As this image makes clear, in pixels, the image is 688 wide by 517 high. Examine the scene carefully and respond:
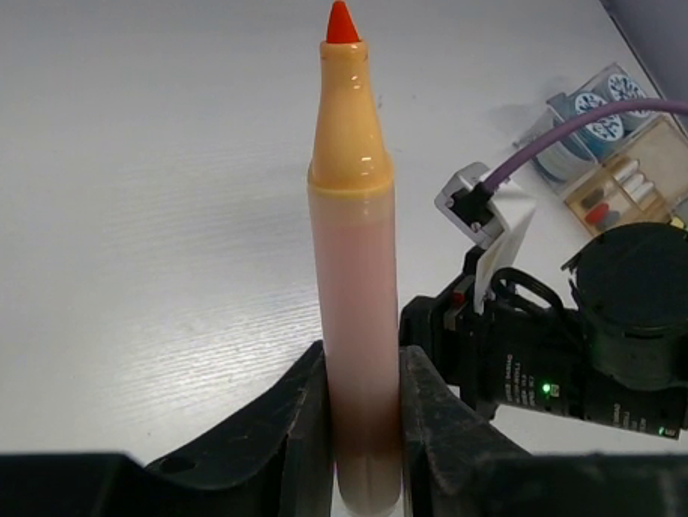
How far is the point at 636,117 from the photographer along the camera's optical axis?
0.595 meters

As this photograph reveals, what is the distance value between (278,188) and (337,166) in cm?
38.9

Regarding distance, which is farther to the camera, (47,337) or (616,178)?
(616,178)

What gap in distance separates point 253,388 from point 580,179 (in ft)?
1.295

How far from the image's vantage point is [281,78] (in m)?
0.534

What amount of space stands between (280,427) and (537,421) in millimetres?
423

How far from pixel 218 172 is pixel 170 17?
6.15 inches

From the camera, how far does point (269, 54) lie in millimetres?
542

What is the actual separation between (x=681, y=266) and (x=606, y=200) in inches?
15.31

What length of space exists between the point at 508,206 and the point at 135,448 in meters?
0.257

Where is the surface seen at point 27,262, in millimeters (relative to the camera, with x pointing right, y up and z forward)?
(-197, -3, 383)

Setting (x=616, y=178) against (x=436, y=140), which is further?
(x=616, y=178)

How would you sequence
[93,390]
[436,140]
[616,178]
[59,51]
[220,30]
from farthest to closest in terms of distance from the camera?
[616,178] → [436,140] → [220,30] → [59,51] → [93,390]

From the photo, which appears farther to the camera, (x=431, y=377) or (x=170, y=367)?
(x=170, y=367)

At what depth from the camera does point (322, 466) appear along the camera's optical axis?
0.079m

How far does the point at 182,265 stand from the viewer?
0.419m

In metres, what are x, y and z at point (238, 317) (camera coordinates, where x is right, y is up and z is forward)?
(-0.073, -0.042, 0.415)

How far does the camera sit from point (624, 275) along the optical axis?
23.9 centimetres

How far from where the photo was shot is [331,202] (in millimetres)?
97

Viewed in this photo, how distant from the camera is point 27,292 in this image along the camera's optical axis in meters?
0.374

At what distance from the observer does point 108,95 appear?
0.461 meters

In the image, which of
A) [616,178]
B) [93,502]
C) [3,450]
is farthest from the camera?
[616,178]

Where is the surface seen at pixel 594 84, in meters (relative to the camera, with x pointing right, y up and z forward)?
(0.268, 0.186, 0.617)
